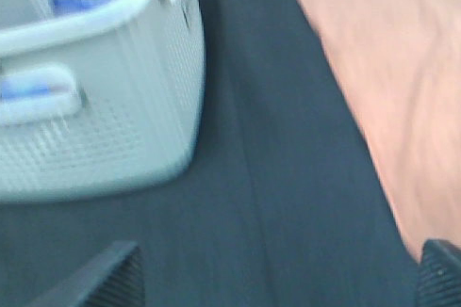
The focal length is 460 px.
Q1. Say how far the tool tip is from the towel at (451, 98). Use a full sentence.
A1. The distance separating the towel at (451, 98) from the fingertips is 17.5 inches.

